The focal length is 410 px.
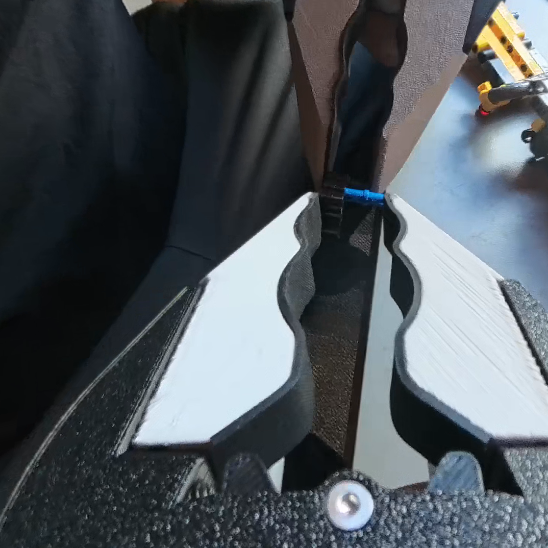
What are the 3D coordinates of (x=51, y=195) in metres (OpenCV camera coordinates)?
(-0.088, -0.035, 0.192)

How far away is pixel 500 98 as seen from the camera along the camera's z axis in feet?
0.657

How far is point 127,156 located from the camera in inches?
8.78

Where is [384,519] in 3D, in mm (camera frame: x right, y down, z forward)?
(14, 30, 51)

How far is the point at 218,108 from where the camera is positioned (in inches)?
11.61

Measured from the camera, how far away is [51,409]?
230 millimetres

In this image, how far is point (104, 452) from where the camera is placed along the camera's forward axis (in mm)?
69

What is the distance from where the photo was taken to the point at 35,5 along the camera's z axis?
184 millimetres

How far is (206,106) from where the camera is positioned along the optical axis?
29.6cm

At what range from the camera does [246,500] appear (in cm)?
5.6

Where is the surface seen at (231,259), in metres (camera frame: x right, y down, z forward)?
(-0.009, -0.004, 0.107)

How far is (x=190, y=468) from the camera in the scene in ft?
0.213
